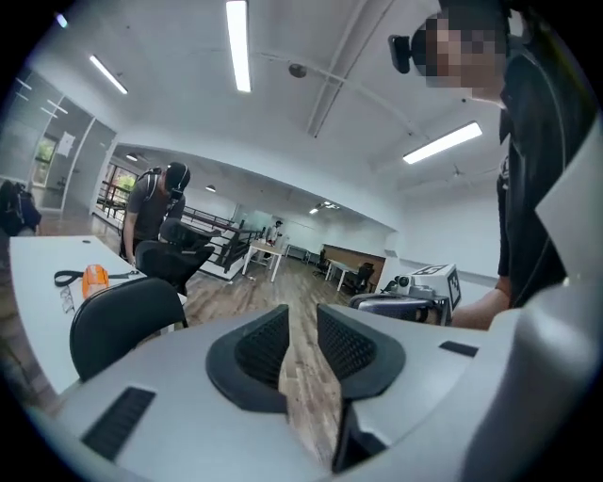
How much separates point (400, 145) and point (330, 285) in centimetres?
440.9

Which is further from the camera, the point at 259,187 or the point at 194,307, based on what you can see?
the point at 259,187

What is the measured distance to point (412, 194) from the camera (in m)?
3.06

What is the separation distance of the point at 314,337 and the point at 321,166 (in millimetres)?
3075

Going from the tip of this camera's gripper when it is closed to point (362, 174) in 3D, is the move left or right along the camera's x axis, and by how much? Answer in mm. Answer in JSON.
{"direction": "right", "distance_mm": 1400}

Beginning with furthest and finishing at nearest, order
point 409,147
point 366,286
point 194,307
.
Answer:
point 366,286 → point 409,147 → point 194,307

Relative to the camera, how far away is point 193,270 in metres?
0.88

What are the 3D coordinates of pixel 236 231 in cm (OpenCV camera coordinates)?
(-126.2, -13.2, 261.2)

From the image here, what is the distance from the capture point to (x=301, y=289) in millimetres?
3503

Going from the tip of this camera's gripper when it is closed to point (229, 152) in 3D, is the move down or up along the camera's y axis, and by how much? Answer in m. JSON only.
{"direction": "up", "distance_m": 1.766}

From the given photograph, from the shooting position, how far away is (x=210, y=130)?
2.34 m

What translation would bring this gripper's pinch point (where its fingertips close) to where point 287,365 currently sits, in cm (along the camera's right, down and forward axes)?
(-13.6, 117.8, 98.1)

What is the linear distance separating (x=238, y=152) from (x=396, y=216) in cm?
387.0

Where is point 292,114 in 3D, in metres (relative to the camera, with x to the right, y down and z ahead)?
(-0.176, -2.520, 2.353)

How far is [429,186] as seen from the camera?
2435mm

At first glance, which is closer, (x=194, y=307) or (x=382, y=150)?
(x=194, y=307)

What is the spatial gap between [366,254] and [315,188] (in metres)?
3.05

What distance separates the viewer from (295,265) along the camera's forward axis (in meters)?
5.91

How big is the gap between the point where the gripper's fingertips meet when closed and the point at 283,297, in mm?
2828

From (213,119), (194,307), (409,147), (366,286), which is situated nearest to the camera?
(194,307)

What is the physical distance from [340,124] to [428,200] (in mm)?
2592

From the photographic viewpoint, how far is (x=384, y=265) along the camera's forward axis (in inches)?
140.29

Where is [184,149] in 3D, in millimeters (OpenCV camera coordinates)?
(-2507, -1908, 2234)

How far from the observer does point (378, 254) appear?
13.177 feet

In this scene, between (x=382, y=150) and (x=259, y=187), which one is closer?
(x=382, y=150)

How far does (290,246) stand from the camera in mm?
5502

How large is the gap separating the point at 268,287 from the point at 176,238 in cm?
257.2
